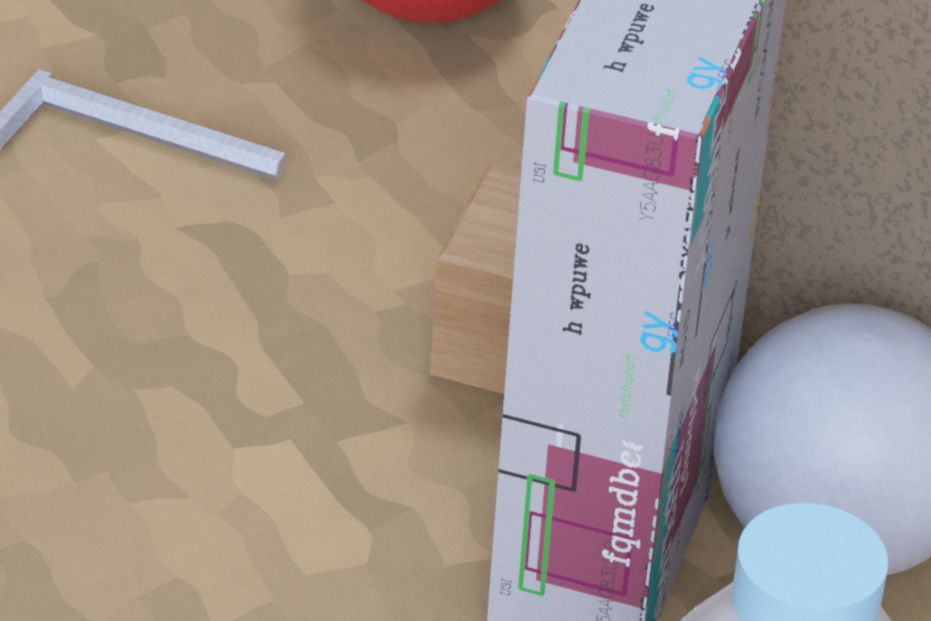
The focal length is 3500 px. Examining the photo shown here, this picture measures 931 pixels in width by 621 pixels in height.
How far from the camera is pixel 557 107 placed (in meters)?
0.73

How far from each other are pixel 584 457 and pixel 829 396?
0.06 m

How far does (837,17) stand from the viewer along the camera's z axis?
2.726 ft

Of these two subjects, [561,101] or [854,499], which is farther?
[854,499]

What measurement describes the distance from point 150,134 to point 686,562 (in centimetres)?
21.1

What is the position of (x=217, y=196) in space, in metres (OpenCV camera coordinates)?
(-0.068, -0.031, 0.959)

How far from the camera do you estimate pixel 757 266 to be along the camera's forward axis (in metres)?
0.89

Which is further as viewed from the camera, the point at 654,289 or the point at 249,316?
the point at 249,316

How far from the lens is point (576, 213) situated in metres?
0.75

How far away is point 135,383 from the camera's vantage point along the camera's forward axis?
90.0cm

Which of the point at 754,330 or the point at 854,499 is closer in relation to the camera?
the point at 854,499

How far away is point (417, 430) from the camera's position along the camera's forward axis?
892 mm

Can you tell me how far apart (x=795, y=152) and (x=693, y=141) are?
0.458ft

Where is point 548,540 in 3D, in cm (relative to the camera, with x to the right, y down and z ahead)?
(1.9, 5.3, 81.4)

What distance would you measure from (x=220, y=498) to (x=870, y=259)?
0.562ft

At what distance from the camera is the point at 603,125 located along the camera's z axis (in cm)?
73.2

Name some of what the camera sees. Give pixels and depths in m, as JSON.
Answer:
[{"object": "ball", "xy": [834, 423], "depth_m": 0.816}]

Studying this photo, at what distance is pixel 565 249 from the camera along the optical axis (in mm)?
757
